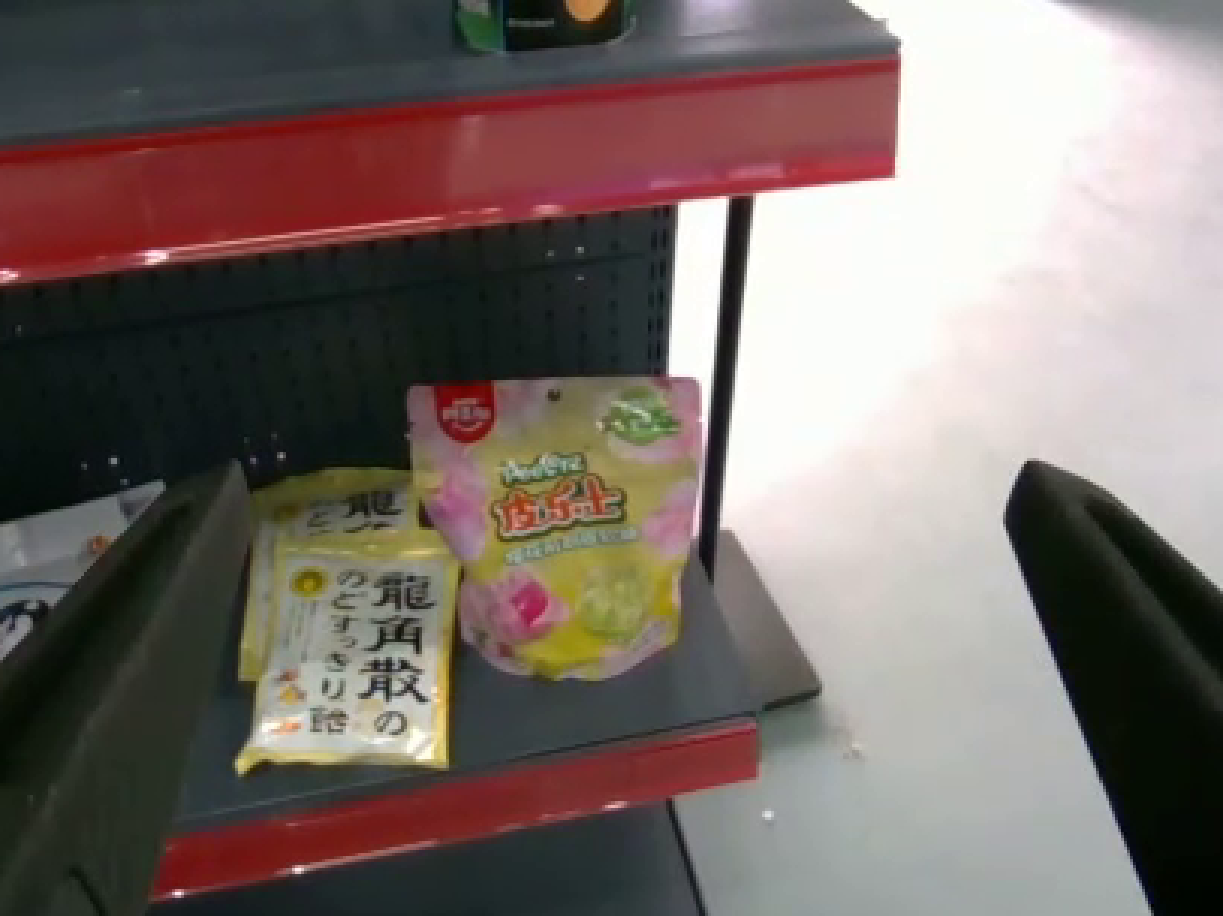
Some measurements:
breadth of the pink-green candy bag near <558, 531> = 16.0 centimeters
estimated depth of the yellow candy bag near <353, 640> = 66.4 centimeters
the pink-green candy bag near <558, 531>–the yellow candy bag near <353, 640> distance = 16.7 centimeters
